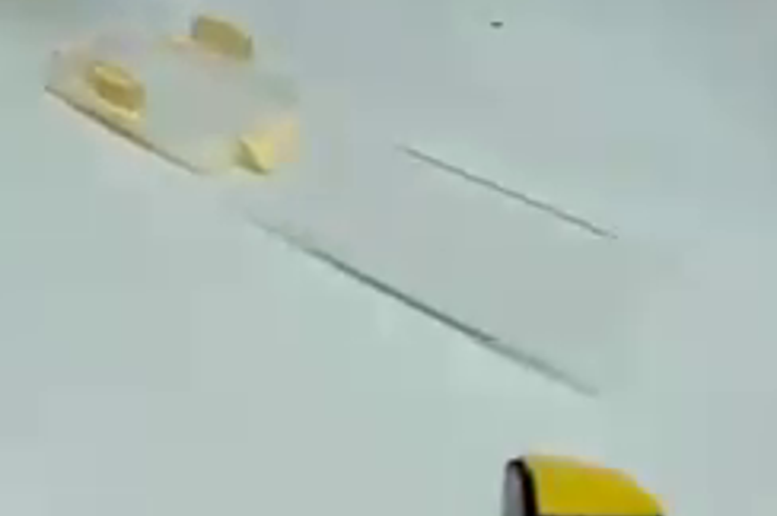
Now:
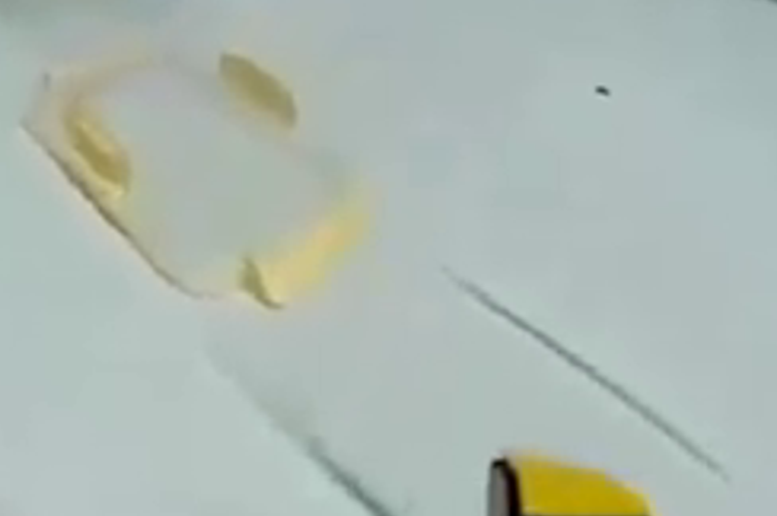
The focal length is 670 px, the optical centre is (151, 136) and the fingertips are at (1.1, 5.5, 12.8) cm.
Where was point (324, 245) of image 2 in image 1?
[291, 129]
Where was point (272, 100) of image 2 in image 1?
[233, 46]
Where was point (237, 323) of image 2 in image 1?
[236, 186]
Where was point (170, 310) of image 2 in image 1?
[187, 183]
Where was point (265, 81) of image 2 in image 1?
[230, 33]
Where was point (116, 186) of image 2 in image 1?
[131, 111]
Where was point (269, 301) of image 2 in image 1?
[260, 169]
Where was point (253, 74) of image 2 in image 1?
[220, 30]
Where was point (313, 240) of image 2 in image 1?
[283, 127]
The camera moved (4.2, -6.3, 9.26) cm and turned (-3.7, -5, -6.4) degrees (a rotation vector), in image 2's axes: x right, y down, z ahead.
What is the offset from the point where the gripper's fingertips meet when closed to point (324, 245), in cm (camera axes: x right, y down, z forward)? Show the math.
In image 1: (291, 129)
Lens distortion: small
Without the rotation = (291, 129) rotated by (3.7, 5, 6.4) degrees = (356, 104)
Shift in y = 104 - 245 = -141 px
Pixels from centre = 104 - 136 = -32 px
Depth = (focal length * move down - pixels from centre * move ahead) / shift = (670 * (-6.3) - (-32) * 9.26) / (-141) = (-4221 - (-296.32)) / (-141) = -3924.68 / (-141) = 27.8 cm
Right of the camera ≈ 7.4 cm
Down from the camera ≈ 4.7 cm
Offset = (right, down, depth) - fingertips = (7.4, 4.7, 27.8) - (1.1, 5.5, 12.8) = (6.3, -0.8, 15.0) cm
Between the fingers? no
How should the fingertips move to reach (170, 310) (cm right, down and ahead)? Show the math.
In image 1: (187, 183)
Lens distortion: small
Without the rotation = (187, 183) rotated by (3.7, 5, 6.4) degrees = (243, 147)
Shift in y = 147 - 310 = -163 px
Pixels from centre = 147 - 136 = 11 px
Depth = (focal length * move down - pixels from centre * move ahead) / shift = (670 * (-6.3) - 11 * 9.26) / (-163) = (-4221 - 101.86) / (-163) = -4322.86 / (-163) = 26.5 cm
Right of the camera = (x - centre x) * depth / focal length = (170 - 151) * 26.5 / 670 = 0.8 cm
Down from the camera = (y - centre y) * depth / focal length = (310 - 136) * 26.5 / 670 = 6.9 cm
Offset = (right, down, depth) - fingertips = (0.8, 6.9, 26.5) - (1.1, 5.5, 12.8) = (-0.3, 1.4, 13.7) cm
Between the fingers? no
